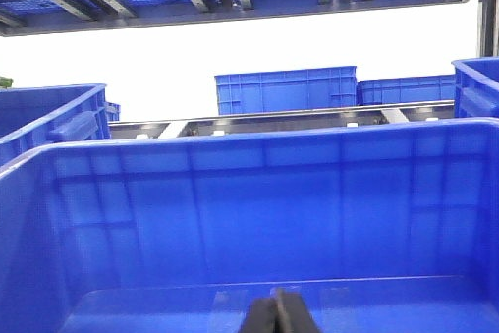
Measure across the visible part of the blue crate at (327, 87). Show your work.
Physical span ≈ 38.3 cm
Opposite edges: (217, 95), (355, 85)
Apparent span = √((355 − 217)² + (95 − 85)²) = 138 px
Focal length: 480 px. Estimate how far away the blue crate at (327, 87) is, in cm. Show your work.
Depth = focal length × physical span / apparent span = 480 × 38.3 / 138 = 133.2 cm
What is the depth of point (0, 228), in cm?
36.8
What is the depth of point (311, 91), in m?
1.331
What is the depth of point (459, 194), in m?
0.437
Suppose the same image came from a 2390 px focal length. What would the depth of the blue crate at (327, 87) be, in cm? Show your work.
Depth = focal length × physical span / apparent span = 2390 × 38.3 / 138 = 663.3 cm
